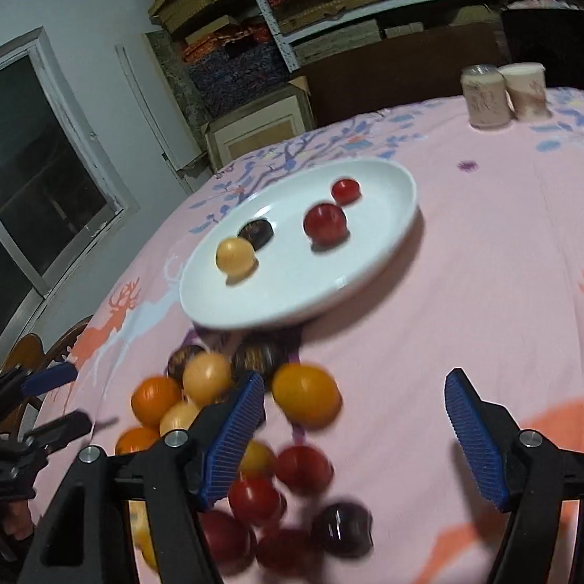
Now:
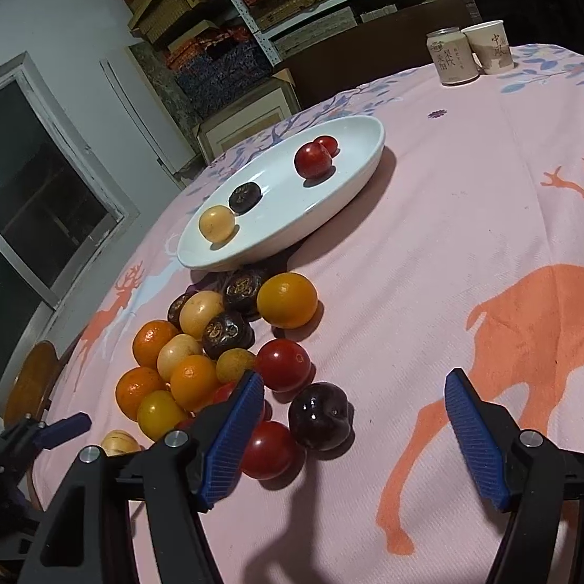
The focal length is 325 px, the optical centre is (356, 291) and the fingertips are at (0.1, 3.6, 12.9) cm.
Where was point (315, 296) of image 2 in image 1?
[336, 392]
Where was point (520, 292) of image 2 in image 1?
[547, 420]
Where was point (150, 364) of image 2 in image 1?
[152, 426]
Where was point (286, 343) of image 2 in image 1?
[308, 451]
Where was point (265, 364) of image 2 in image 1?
[286, 470]
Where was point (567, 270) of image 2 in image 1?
out of view
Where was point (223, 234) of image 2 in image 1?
[239, 270]
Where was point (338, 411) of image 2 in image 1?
[360, 529]
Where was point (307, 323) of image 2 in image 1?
[328, 422]
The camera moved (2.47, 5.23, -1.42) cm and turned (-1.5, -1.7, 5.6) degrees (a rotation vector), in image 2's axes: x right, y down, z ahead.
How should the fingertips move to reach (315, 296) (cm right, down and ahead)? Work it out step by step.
Same point in image 1: (336, 392)
Lens distortion: small
Corrected for the turn = (336, 392) rotated by (1.5, 1.7, -5.6) degrees = (355, 384)
Shift in y = 384 - 296 = 88 px
Pixels from centre = 384 - 291 = 93 px
Depth = (focal length · move down - pixels from centre · move ahead) / shift = (325 · 5.23 - 93 · (-1.42)) / 88 = (1699.75 - (-132.06)) / 88 = 1831.81 / 88 = 20.8 cm
Right of the camera = (x - centre x) · depth / focal length = (315 - 356) · 20.8 / 325 = -2.6 cm
Down from the camera = (y - centre y) · depth / focal length = (296 - 291) · 20.8 / 325 = 0.3 cm
Offset = (right, down, depth) - fingertips = (-2.6, 0.3, 20.8) - (0.1, 3.6, 12.9) = (-2.7, -3.3, 7.9) cm
Between the fingers? no
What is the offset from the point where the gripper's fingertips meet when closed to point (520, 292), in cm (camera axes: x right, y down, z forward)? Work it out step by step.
Same point in image 1: (547, 420)
Lens distortion: too large to triangulate
Depth ≈ 14.8 cm
Right of the camera ≈ 8.2 cm
Down from the camera ≈ 0.0 cm
Offset = (right, down, depth) - fingertips = (8.2, 0.0, 14.8) - (0.1, 3.6, 12.9) = (8.1, -3.6, 1.9) cm
Between the fingers? no
